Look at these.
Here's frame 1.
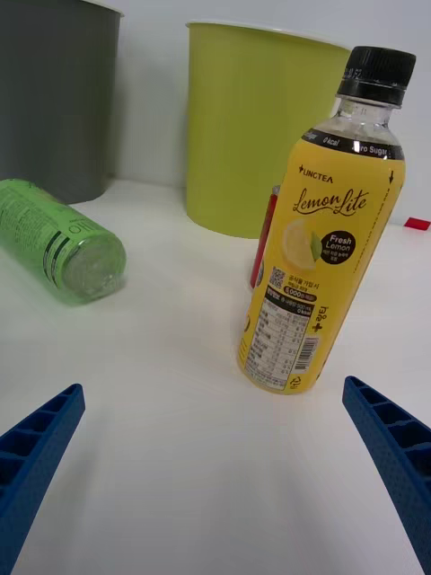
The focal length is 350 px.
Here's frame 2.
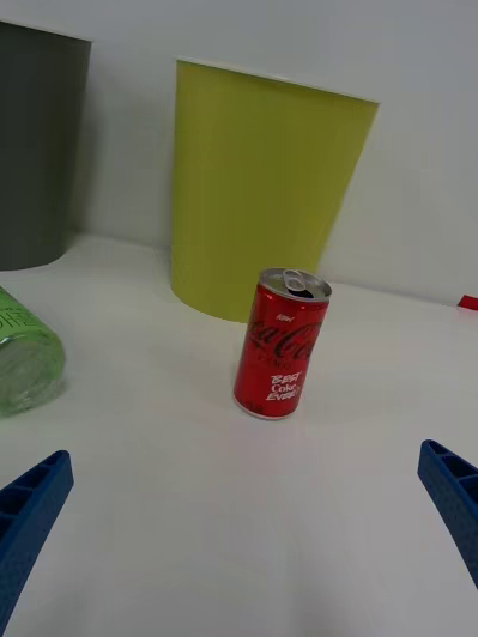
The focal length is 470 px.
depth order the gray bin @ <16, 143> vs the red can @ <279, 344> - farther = gray bin
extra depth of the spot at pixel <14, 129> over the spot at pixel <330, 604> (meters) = 0.193
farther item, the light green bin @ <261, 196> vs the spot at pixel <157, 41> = spot at pixel <157, 41>
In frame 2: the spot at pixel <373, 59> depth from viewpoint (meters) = 0.515
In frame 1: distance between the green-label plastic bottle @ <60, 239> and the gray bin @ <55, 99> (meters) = 0.230
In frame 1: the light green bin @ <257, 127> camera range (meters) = 0.393
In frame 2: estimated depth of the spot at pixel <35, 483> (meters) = 0.129
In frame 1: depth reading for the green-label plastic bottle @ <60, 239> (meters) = 0.272
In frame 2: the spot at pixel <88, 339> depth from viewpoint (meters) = 0.407
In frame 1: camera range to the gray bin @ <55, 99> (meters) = 0.400
